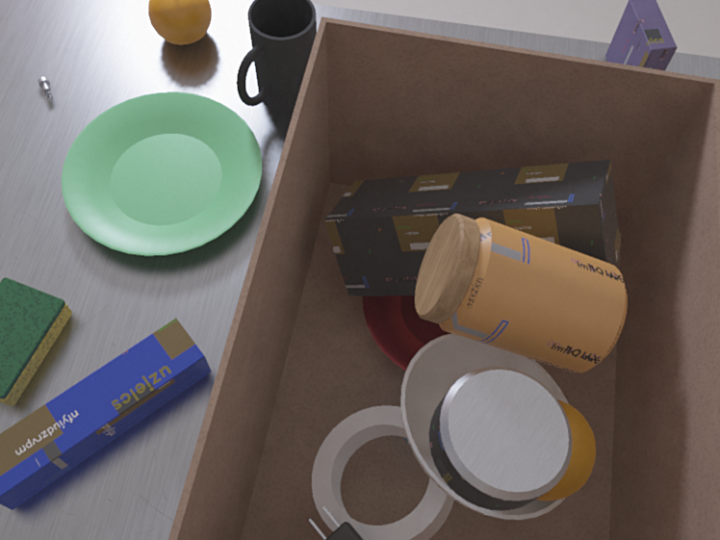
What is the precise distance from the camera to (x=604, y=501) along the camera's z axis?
0.639 m

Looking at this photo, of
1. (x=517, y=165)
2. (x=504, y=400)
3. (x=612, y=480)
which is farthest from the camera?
(x=517, y=165)

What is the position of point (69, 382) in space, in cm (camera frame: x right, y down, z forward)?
(-25.4, 9.8, 68.1)

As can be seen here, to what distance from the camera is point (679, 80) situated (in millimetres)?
570

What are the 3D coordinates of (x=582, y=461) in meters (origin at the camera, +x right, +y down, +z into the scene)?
(0.148, 0.127, 0.514)

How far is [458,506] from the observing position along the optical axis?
636mm

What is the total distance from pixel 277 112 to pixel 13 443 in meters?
0.412

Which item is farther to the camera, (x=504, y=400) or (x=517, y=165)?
(x=517, y=165)

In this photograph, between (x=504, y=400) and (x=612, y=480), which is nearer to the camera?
(x=504, y=400)

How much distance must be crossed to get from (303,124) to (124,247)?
0.248m

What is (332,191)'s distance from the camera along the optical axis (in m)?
0.775

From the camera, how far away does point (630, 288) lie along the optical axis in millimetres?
691

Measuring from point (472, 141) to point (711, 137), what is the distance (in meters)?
0.200

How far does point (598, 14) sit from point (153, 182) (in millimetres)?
1487

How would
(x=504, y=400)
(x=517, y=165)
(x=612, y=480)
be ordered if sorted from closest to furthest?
(x=504, y=400), (x=612, y=480), (x=517, y=165)

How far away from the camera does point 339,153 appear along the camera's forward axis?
73.3 centimetres

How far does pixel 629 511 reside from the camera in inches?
23.20

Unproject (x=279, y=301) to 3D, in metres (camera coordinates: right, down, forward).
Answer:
(-0.062, 0.025, 0.604)

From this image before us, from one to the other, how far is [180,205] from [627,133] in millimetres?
418

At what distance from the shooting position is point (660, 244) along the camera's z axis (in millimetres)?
627

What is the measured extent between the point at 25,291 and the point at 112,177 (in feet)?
0.484

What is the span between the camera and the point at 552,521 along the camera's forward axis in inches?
24.86
